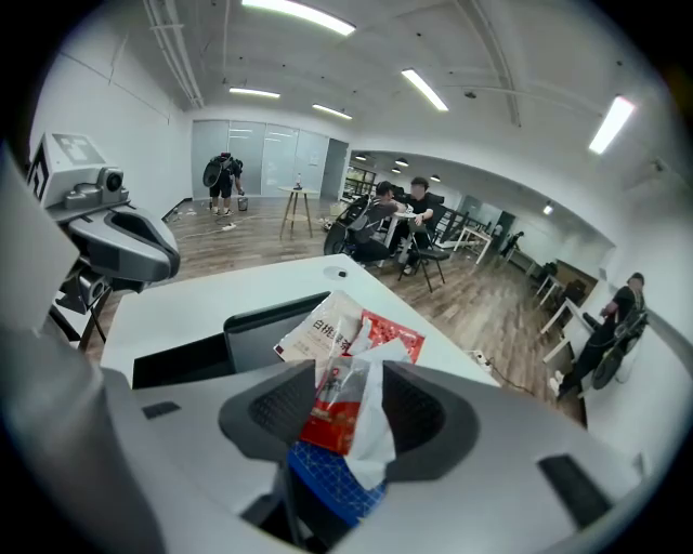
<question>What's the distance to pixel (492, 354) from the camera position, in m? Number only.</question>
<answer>1.209</answer>
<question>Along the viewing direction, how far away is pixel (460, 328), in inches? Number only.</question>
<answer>57.0</answer>
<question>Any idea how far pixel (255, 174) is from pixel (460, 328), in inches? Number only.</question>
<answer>231.9</answer>
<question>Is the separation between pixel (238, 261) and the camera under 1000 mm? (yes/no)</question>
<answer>no</answer>
